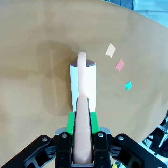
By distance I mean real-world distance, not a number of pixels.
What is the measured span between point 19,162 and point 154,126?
78.0cm

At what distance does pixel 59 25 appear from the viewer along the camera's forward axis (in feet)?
0.599

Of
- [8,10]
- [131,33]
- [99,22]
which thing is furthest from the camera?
[131,33]

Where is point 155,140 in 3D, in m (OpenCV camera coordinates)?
(1.273, 0.981, 1.835)

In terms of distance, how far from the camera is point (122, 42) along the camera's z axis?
273 millimetres

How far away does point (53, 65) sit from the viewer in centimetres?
20.1

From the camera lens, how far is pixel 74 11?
0.617ft

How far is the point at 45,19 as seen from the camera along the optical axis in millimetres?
168

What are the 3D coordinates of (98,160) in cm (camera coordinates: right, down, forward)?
(1.0, 5.1, 7.4)

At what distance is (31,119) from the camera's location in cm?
20.5

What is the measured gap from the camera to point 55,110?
0.228 metres

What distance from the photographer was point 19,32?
0.154m

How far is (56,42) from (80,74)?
0.076 m

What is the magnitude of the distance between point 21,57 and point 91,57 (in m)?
0.126

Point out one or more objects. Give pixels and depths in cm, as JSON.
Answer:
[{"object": "lint roller", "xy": [83, 78], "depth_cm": 15.3}]

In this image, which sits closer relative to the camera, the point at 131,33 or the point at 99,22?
the point at 99,22

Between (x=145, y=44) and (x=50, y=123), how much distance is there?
1.069 ft

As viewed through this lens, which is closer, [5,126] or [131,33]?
[5,126]
